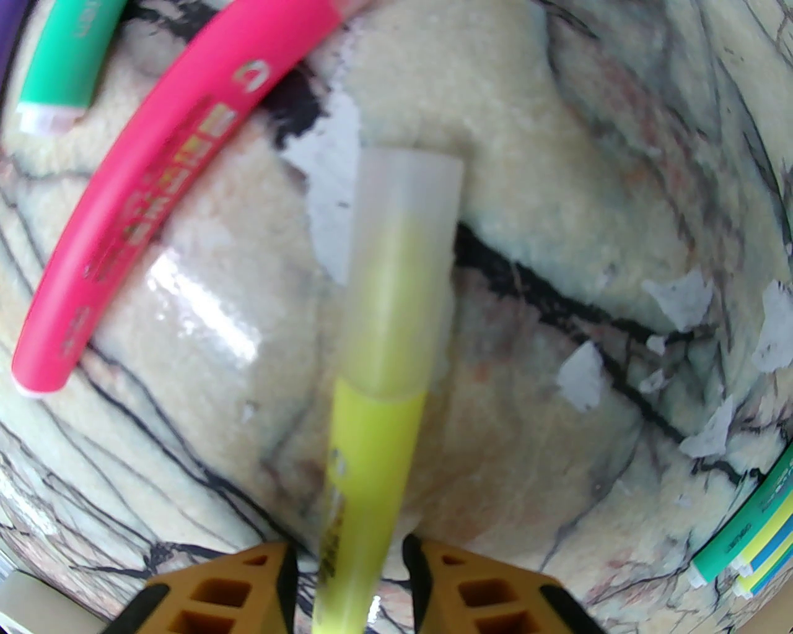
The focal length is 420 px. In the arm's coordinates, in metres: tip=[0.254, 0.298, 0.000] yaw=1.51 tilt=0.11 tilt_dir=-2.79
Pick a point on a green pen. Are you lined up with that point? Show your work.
Green pen: pixel (78, 31)
Going straight down, the gripper lands at: (366, 527)
Gap right in the picture: about -0.050 m
Gap up in the picture: about 0.109 m
Picture right, in the arm's axes = (cos(yaw), sin(yaw)) = (cos(1.51), sin(1.51)) = (0.061, 0.998)
Picture up, in the arm's axes = (-sin(yaw), cos(yaw)) = (-0.998, 0.061)
Move = gap right * picture right + gap up * picture up = -0.050 * (0.061, 0.998) + 0.109 * (-0.998, 0.061) = (-0.112, -0.043) m
New position = tip + move = (0.254, 0.298) + (-0.112, -0.043) = (0.142, 0.255) m
Distance to move = sqrt((-0.112)^2 + (-0.043)^2) = 0.120 m
Lined up (within 0.02 m)? 0.120 >= 0.02, so no
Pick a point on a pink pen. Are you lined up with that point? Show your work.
Pink pen: pixel (254, 40)
Going straight down, the gripper lands at: (366, 527)
Gap right in the picture: about -0.015 m
Gap up in the picture: about 0.097 m
Picture right, in the arm's axes = (cos(yaw), sin(yaw)) = (cos(1.51), sin(1.51)) = (0.061, 0.998)
Picture up, in the arm's axes = (-sin(yaw), cos(yaw)) = (-0.998, 0.061)
Move = gap right * picture right + gap up * picture up = -0.015 * (0.061, 0.998) + 0.097 * (-0.998, 0.061) = (-0.098, -0.009) m
New position = tip + move = (0.254, 0.298) + (-0.098, -0.009) = (0.156, 0.289) m
Distance to move = sqrt((-0.098)^2 + (-0.009)^2) = 0.098 m
Lined up (within 0.02 m)? 0.098 >= 0.02, so no
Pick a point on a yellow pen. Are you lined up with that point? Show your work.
Yellow pen: pixel (409, 192)
Going straight down, the gripper lands at: (366, 527)
Gap right in the picture: about 0.006 m
Gap up in the picture: about 0.075 m
Picture right, in the arm's axes = (cos(yaw), sin(yaw)) = (cos(1.51), sin(1.51)) = (0.061, 0.998)
Picture up, in the arm's axes = (-sin(yaw), cos(yaw)) = (-0.998, 0.061)
Move = gap right * picture right + gap up * picture up = 0.006 * (0.061, 0.998) + 0.075 * (-0.998, 0.061) = (-0.074, 0.011) m
New position = tip + move = (0.254, 0.298) + (-0.074, 0.011) = (0.180, 0.309) m
Distance to move = sqrt((-0.074)^2 + 0.011^2) = 0.075 m
Lined up (within 0.02 m)? 0.075 >= 0.02, so no
